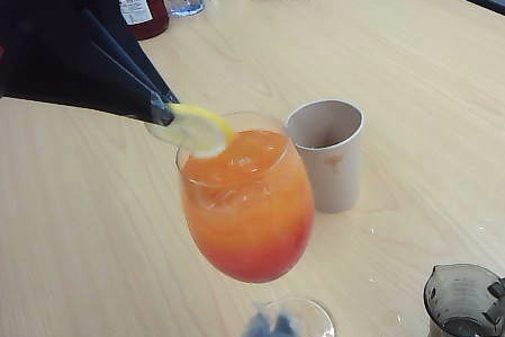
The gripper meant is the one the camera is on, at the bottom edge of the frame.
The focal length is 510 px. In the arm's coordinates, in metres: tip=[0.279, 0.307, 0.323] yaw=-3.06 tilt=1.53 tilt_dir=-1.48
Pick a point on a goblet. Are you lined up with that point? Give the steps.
Goblet: pixel (250, 206)
Going straight down, the gripper lands: below the picture
Error right in the picture ≈ -0.041 m
Error up in the picture ≈ 0.144 m
Picture right, in the arm's axes = (cos(yaw), sin(yaw)) = (cos(-3.06), sin(-3.06)) = (-0.997, -0.082)
Picture up, in the arm's axes = (-sin(yaw), cos(yaw)) = (0.082, -0.997)
Move = error right * picture right + error up * picture up = -0.041 * (-0.997, -0.082) + 0.144 * (0.082, -0.997) = (0.053, -0.140) m
New position = tip + move = (0.279, 0.307) + (0.053, -0.140) = (0.332, 0.167) m
Distance to move = sqrt(0.053^2 + (-0.140)^2) = 0.150 m
Lined up (within 0.02 m)? 0.150 >= 0.02, so no
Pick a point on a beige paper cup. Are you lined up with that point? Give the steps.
Beige paper cup: pixel (330, 152)
Going straight down, the gripper lands: below the picture
Error right in the picture ≈ -0.007 m
Error up in the picture ≈ 0.299 m
Picture right, in the arm's axes = (cos(yaw), sin(yaw)) = (cos(-3.06), sin(-3.06)) = (-0.997, -0.082)
Picture up, in the arm's axes = (-sin(yaw), cos(yaw)) = (0.082, -0.997)
Move = error right * picture right + error up * picture up = -0.007 * (-0.997, -0.082) + 0.299 * (0.082, -0.997) = (0.031, -0.298) m
New position = tip + move = (0.279, 0.307) + (0.031, -0.298) = (0.310, 0.009) m
Distance to move = sqrt(0.031^2 + (-0.298)^2) = 0.300 m
Lined up (within 0.02 m)? 0.300 >= 0.02, so no
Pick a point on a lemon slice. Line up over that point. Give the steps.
Lemon slice: pixel (194, 127)
Going straight down, the gripper lands: below the picture
Error right in the picture ≈ -0.075 m
Error up in the picture ≈ 0.183 m
Picture right, in the arm's axes = (cos(yaw), sin(yaw)) = (cos(-3.06), sin(-3.06)) = (-0.997, -0.082)
Picture up, in the arm's axes = (-sin(yaw), cos(yaw)) = (0.082, -0.997)
Move = error right * picture right + error up * picture up = -0.075 * (-0.997, -0.082) + 0.183 * (0.082, -0.997) = (0.090, -0.176) m
New position = tip + move = (0.279, 0.307) + (0.090, -0.176) = (0.369, 0.131) m
Distance to move = sqrt(0.090^2 + (-0.176)^2) = 0.198 m
Lined up before the move (within 0.02 m)? 0.198 >= 0.02, so no
